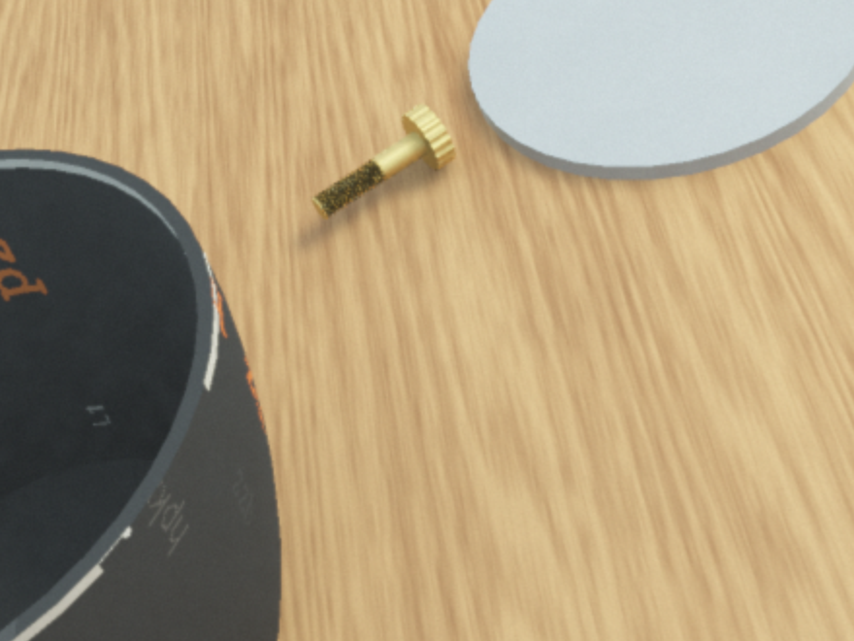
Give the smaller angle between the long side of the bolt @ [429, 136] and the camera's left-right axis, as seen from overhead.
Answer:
33 deg.
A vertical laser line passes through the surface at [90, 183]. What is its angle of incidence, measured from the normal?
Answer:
88 deg.
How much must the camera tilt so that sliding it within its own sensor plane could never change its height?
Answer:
44 deg.
